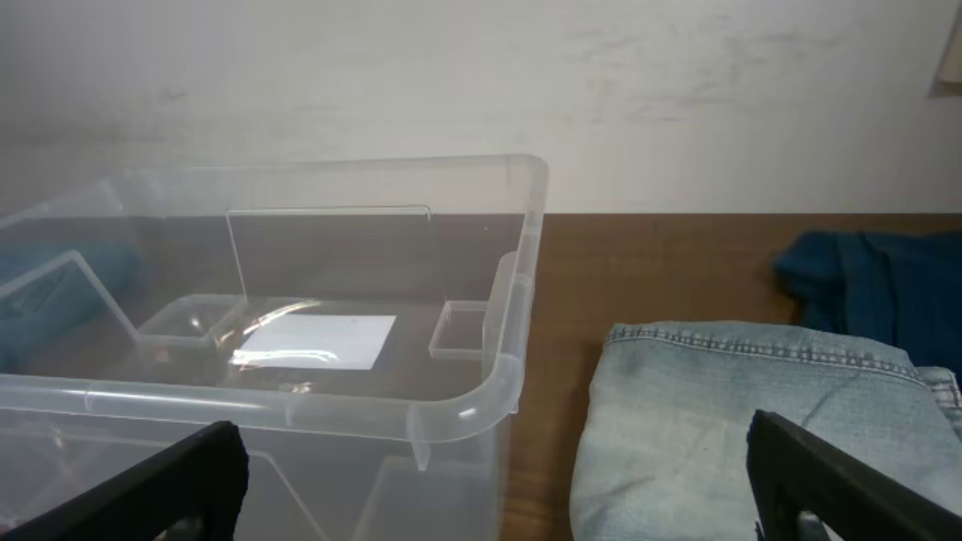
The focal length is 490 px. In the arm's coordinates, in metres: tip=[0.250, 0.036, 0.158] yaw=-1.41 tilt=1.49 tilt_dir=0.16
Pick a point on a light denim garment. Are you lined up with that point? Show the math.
Light denim garment: at (722, 436)
Going straight down, the gripper lands: below the picture
Gap right in the picture ≈ 0.120 m
Gap up in the picture ≈ 0.116 m
Picture right, in the arm's axes = (cos(yaw), sin(yaw)) = (cos(-1.41), sin(-1.41)) = (0.160, -0.987)
Picture up, in the arm's axes = (-sin(yaw), cos(yaw)) = (0.987, 0.160)
Move = gap right × picture right + gap up × picture up = 0.120 × (0.160, -0.987) + 0.116 × (0.987, 0.160) = (0.134, -0.100) m
Target = tip + move = (0.250, 0.036) + (0.134, -0.100) = (0.384, -0.064) m
Length of the move = √(0.134² + (-0.100)²) = 0.167 m
Lined up (within 0.02 m)? 0.167 ≥ 0.02, so no
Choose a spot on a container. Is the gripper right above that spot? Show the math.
Container: at (450, 406)
Going straight down, the gripper lands: below the picture
Gap right in the picture ≈ -0.011 m
Gap up in the picture ≈ 0.048 m
Picture right, in the arm's axes = (cos(yaw), sin(yaw)) = (cos(-1.41), sin(-1.41)) = (0.160, -0.987)
Picture up, in the arm's axes = (-sin(yaw), cos(yaw)) = (0.987, 0.160)
Move = gap right × picture right + gap up × picture up = -0.011 × (0.160, -0.987) + 0.048 × (0.987, 0.160) = (0.046, 0.019) m
Target = tip + move = (0.250, 0.036) + (0.046, 0.019) = (0.296, 0.055) m
Length of the move = √(0.046² + 0.019²) = 0.050 m
Lined up (within 0.02 m)? 0.050 ≥ 0.02, so no
